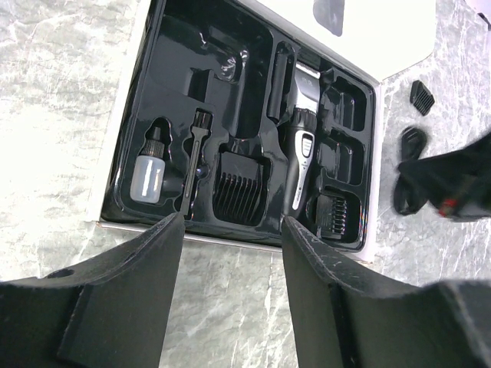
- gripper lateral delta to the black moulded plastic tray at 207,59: Left: 31 mm
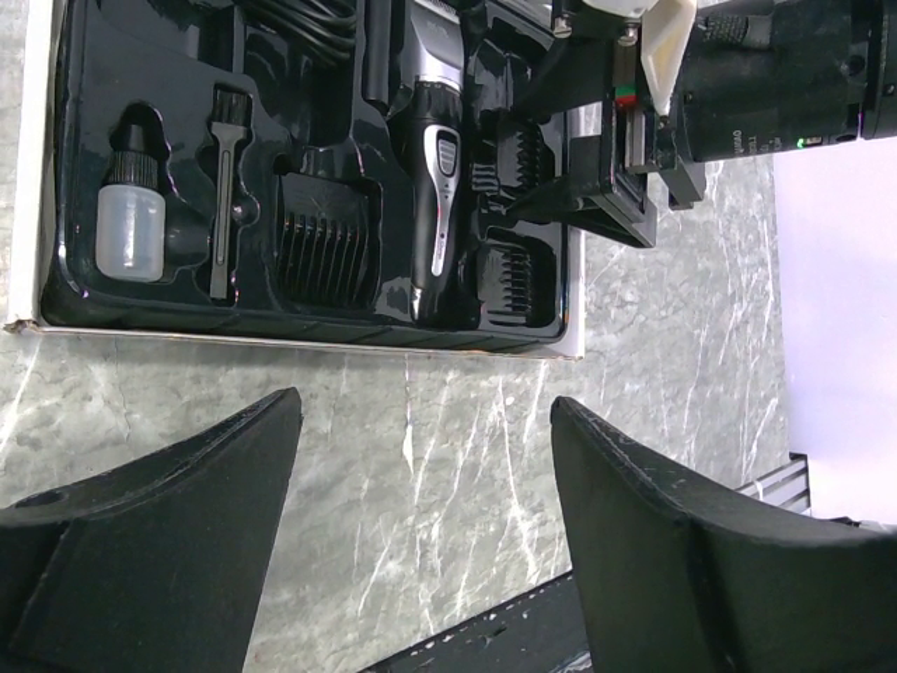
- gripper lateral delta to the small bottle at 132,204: Left: 101 mm
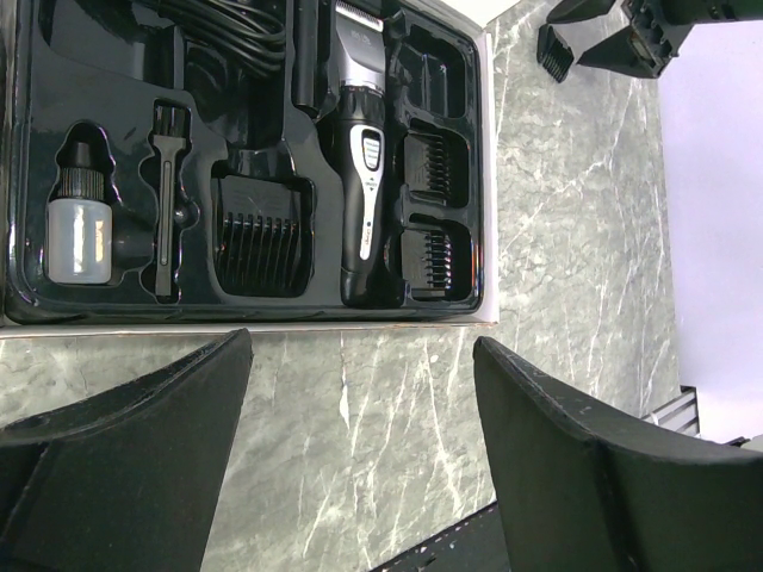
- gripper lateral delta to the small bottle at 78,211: Left: 107 mm
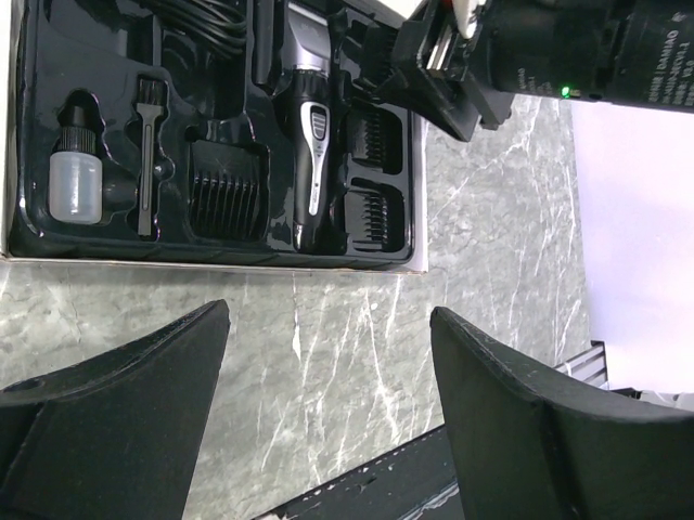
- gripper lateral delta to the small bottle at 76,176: Left: 117 mm
